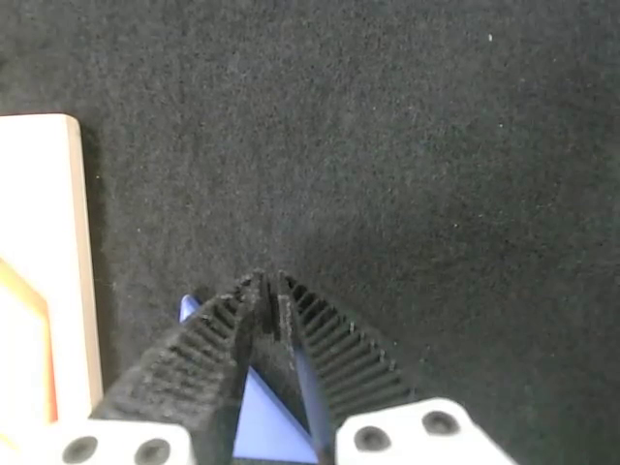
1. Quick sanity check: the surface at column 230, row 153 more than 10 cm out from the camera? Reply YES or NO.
YES.
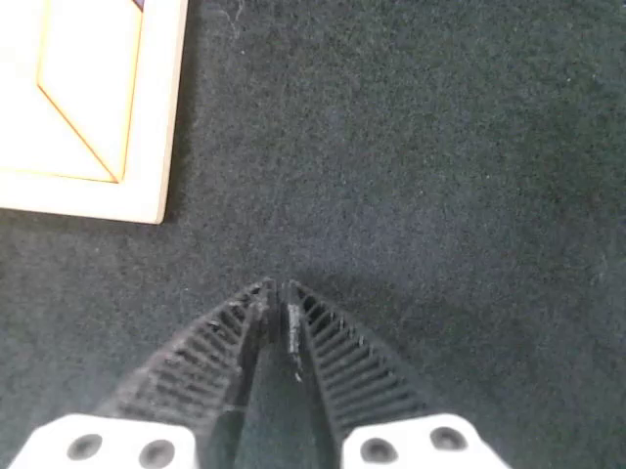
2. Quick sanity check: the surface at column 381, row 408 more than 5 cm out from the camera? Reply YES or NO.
YES.
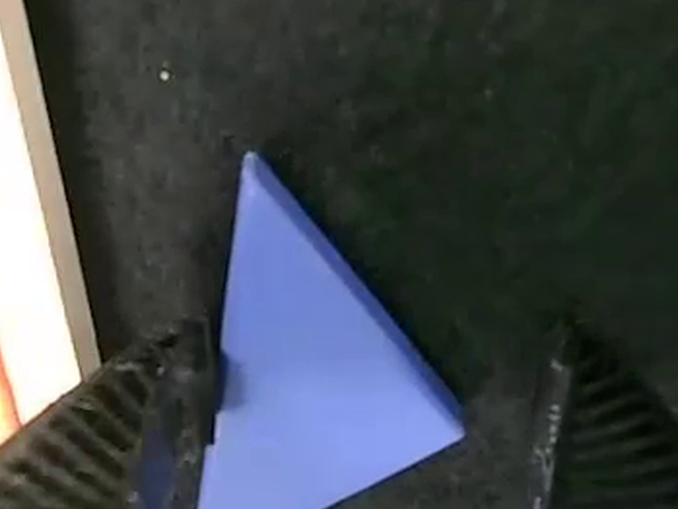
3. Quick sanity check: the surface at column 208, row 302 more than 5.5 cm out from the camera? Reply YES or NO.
YES.
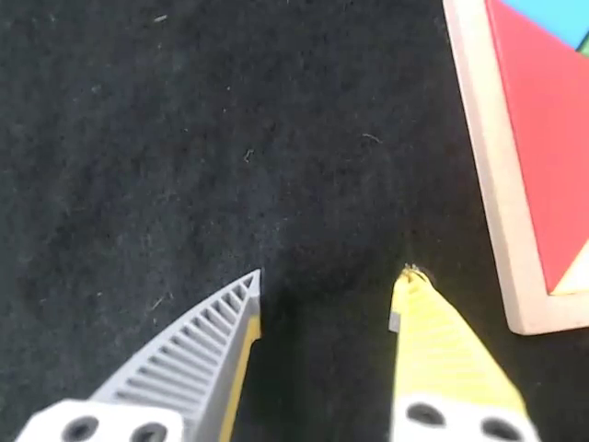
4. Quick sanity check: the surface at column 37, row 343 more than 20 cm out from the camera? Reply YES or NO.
NO.
